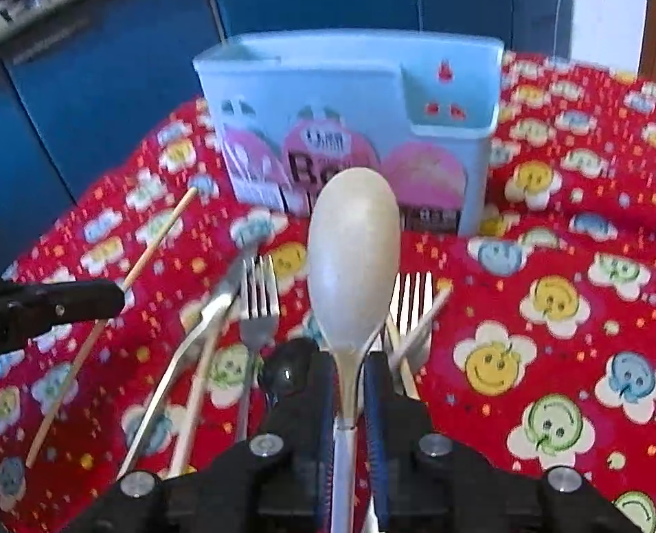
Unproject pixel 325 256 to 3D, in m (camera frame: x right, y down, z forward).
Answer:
(-0.001, -0.003, 0.133)

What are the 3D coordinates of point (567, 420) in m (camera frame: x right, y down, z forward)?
(0.106, 0.070, 0.157)

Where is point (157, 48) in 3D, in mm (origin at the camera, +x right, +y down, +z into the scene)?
(-301, -377, 621)

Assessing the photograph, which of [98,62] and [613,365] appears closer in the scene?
[613,365]

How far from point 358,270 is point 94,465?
0.184 metres

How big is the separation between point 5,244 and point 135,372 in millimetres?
675

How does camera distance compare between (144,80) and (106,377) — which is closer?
(106,377)

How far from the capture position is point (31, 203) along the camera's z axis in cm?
64.0

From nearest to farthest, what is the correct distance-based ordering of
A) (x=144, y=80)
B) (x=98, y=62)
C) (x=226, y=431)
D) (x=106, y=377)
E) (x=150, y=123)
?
(x=226, y=431)
(x=106, y=377)
(x=98, y=62)
(x=144, y=80)
(x=150, y=123)

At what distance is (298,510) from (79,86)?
29.56 inches

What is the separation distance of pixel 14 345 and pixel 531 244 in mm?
270

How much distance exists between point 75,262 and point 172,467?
8.44 inches

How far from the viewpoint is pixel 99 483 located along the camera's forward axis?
0.586 feet

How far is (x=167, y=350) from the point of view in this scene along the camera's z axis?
0.762 ft

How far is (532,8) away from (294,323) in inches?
51.91

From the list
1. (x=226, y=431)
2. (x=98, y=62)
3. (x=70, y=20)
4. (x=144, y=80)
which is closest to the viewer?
(x=226, y=431)

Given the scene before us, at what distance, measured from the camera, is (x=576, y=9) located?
1.103 meters

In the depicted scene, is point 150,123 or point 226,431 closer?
point 226,431

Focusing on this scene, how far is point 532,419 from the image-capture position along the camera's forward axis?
16.3 centimetres

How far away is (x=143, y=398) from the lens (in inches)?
8.35

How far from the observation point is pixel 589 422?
15.4 cm

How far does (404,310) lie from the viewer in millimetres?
218

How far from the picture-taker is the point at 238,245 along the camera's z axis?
0.281m
